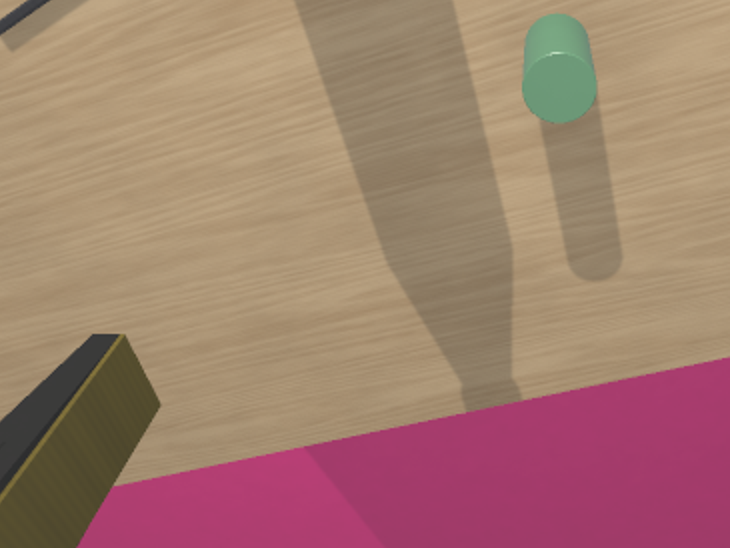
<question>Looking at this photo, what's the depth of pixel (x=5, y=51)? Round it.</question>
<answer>around 31 centimeters</answer>
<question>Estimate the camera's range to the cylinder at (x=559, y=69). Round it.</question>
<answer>around 21 centimeters</answer>
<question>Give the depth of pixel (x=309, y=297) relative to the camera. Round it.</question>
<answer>around 37 centimeters</answer>
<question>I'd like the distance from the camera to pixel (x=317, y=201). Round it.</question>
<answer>around 33 centimeters</answer>
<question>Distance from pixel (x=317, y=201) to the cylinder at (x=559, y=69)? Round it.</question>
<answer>around 15 centimeters</answer>
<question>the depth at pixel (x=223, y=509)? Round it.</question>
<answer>around 227 centimeters</answer>
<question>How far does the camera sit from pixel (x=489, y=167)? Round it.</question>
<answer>around 29 centimeters</answer>
